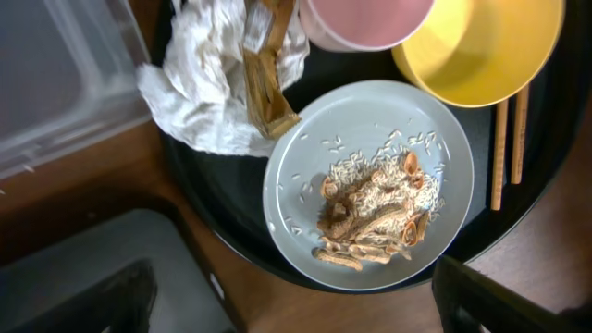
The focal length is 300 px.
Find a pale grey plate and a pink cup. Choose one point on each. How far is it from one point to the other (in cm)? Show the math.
Pale grey plate: at (371, 107), depth ≈ 25.8 cm
Pink cup: at (348, 26), depth ≈ 16.7 cm
Difference across the image ≈ 4.5 cm
Depth difference = 25.8 − 16.7 = 9.1 cm
Distance = √(difference across the image² + depth difference²) = √(4.5² + 9.1²) = 10.2 cm
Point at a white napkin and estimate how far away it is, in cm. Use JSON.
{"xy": [194, 93], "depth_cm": 20.7}
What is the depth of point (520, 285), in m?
0.331
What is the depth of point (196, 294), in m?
0.240
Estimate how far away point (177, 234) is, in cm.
22.5
